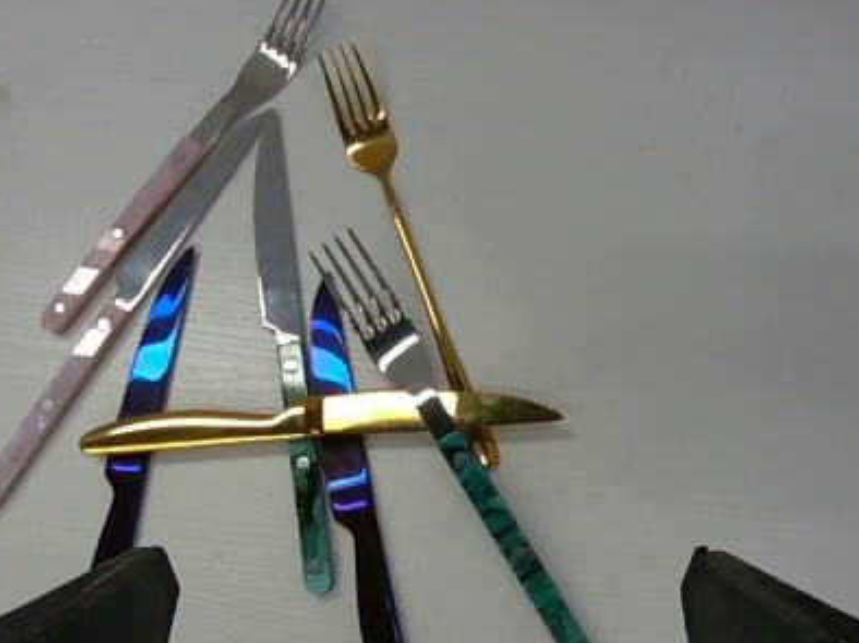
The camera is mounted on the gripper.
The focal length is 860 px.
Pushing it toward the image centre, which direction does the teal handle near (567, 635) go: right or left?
Left
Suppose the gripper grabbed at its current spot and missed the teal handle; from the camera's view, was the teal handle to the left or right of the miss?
Right
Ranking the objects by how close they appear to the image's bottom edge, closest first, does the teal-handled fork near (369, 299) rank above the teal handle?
No
